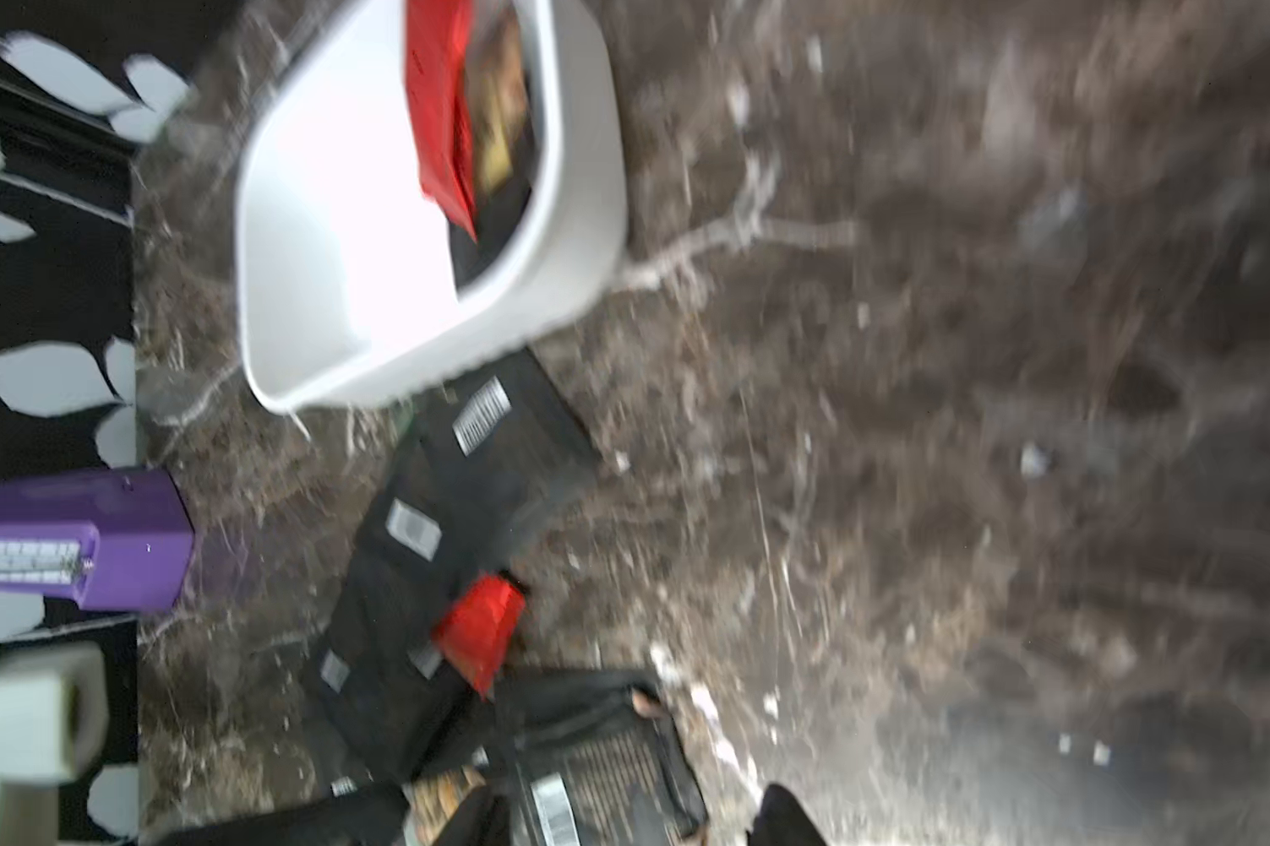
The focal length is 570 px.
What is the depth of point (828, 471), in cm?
20.4
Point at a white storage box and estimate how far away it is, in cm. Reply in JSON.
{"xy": [360, 325], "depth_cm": 37.0}
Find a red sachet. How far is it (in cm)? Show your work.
Position in the image: (472, 631)
Opposite edges: (453, 605), (507, 647)
Apparent size = sqrt((507 - 453)**2 + (647 - 605)**2) = 68 px
Actual size ~ 3.6 cm
Distance = focal length * actual size / apparent size = 570 * 3.6 / 68 = 30.2 cm
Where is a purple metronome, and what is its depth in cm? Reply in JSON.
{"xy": [84, 536], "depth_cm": 47.4}
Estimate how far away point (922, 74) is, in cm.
19.1
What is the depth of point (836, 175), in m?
0.21
